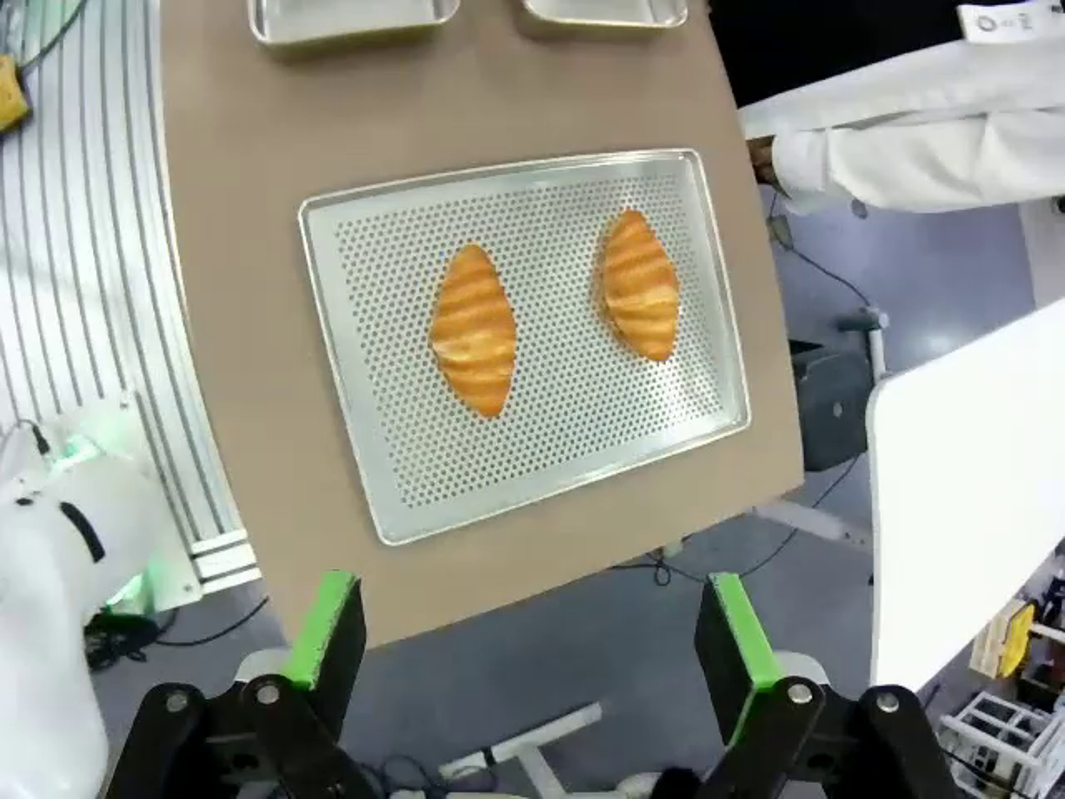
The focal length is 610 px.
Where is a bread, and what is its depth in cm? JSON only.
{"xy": [471, 332], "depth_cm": 48.7}
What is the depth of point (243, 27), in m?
0.434
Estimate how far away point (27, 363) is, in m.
0.504
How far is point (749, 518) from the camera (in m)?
1.784
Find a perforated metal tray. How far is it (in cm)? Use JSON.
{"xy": [593, 411], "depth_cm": 57.8}
